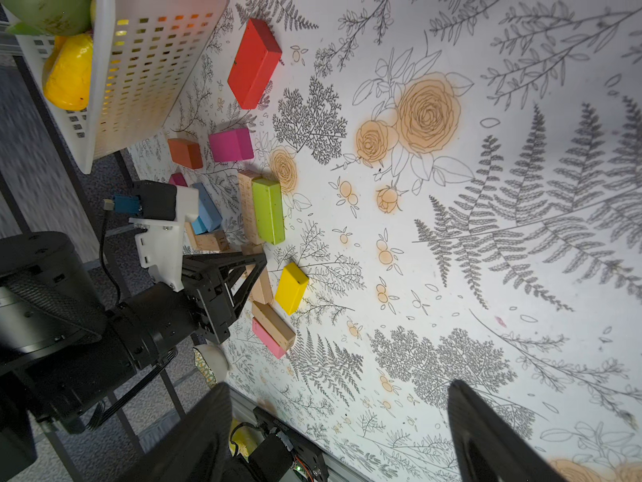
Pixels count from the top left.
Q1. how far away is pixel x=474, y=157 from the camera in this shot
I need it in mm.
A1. It's roughly 150 millimeters from the lens.

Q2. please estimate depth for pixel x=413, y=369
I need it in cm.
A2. Roughly 23.4 centimeters from the viewpoint.

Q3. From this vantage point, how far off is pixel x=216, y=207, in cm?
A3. Somewhere near 39.1 centimeters.

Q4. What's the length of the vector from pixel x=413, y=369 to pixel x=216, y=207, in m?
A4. About 0.315 meters.

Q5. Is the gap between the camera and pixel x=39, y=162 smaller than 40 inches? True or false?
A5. true

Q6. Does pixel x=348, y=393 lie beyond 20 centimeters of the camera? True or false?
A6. true

